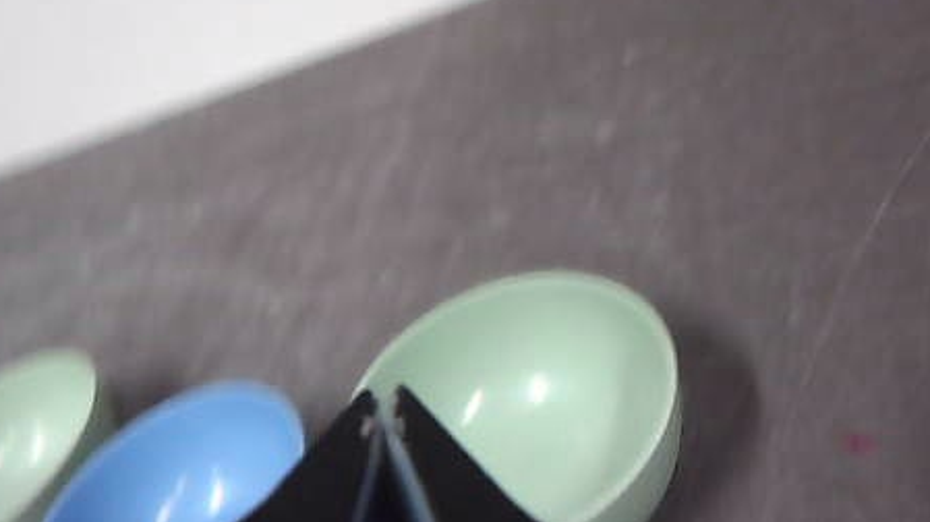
Only counting the approach direction, the blue bowl @ (x=206, y=454) is forward of the fingertip plane by 26.4 centimetres.
The distance from the camera to the green bowl @ (x=545, y=369) is 40.6 centimetres.
The off-center distance of the blue bowl @ (x=206, y=454) from the gripper centerline is 8.5 centimetres left.
To center on the green bowl @ (x=545, y=369), the arm must translate right.
